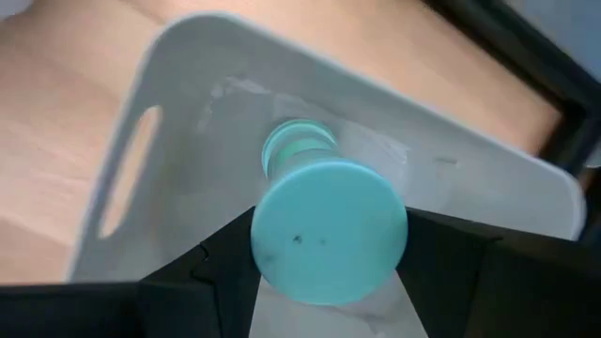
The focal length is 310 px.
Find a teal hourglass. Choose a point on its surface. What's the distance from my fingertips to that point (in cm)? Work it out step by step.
Where the fingertips would meet: pixel (329, 220), depth ≈ 10.9 cm
Teal hourglass: pixel (324, 230), depth ≈ 8.4 cm
Forward = object depth - fingertip depth = 8.4 - 10.9 = -2.5 cm
Right of the fingertips ≈ -0.4 cm
Down from the fingertips ≈ -0.1 cm
Straight-line distance = sqrt(forward^2 + right^2 + down^2) = sqrt((-2.5)^2 + (-0.4)^2 + (-0.1)^2) = 2.5 cm
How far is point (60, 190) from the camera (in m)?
0.177
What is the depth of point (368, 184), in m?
0.081
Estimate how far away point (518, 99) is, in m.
0.215
